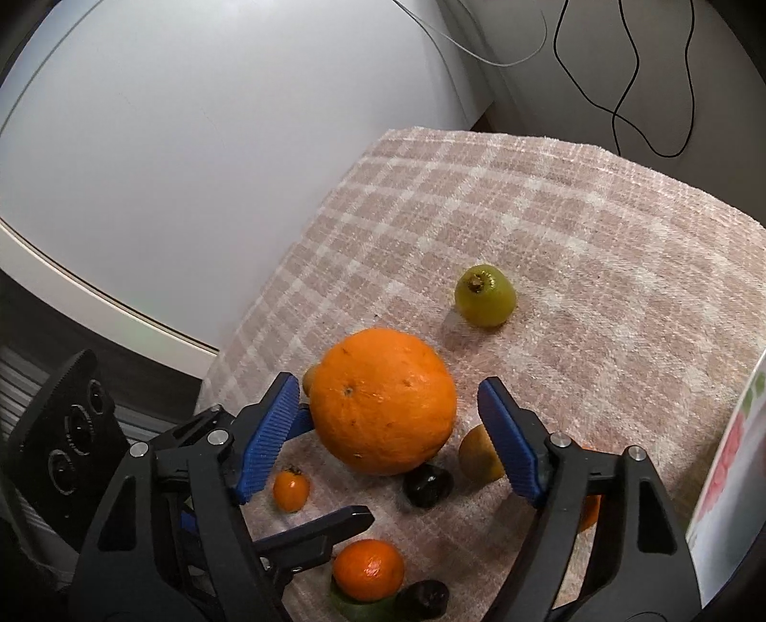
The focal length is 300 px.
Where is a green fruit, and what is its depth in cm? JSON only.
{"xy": [485, 296], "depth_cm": 14.1}
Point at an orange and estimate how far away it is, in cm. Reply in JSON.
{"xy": [384, 396], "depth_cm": 11.8}
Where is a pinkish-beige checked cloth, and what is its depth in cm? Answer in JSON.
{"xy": [634, 335], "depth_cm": 10.9}
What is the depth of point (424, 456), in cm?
11.9
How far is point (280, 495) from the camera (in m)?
0.151
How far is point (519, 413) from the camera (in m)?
0.085
